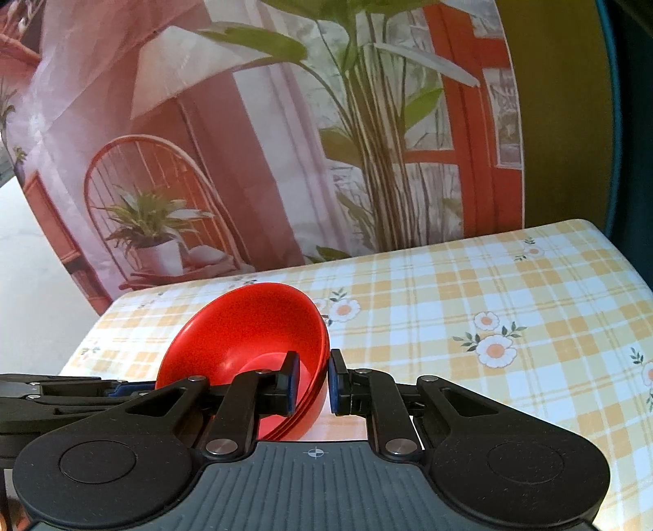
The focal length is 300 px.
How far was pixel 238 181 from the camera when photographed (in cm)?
49.1

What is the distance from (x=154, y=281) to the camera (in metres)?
0.71

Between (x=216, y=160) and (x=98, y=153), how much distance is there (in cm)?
30.4

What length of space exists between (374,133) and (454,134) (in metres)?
0.12

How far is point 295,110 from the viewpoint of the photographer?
396mm

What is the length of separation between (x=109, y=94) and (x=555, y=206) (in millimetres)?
820

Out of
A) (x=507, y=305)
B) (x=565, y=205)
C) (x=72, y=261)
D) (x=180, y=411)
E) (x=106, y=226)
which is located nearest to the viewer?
(x=180, y=411)

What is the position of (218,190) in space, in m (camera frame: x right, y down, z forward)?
(-0.168, -0.167, 0.510)

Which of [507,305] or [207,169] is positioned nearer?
[507,305]

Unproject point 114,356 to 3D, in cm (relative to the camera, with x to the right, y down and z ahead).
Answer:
(-33.5, 12.1, 42.9)

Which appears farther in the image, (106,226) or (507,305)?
(106,226)

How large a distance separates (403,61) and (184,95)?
0.34 m

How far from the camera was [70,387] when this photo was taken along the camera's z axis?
0.21m

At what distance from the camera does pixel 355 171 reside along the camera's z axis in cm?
43.7

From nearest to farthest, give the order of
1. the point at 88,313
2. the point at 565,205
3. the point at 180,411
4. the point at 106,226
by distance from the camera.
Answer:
the point at 180,411 < the point at 565,205 < the point at 106,226 < the point at 88,313

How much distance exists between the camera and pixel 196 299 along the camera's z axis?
0.49 metres

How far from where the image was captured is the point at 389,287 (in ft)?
1.20

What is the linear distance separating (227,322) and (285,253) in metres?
0.37

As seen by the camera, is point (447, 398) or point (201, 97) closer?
point (447, 398)

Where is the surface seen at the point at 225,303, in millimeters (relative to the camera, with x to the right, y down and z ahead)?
(-61, 13, 209)

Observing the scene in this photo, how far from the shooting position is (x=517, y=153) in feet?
1.13

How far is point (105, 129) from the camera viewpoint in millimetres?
456
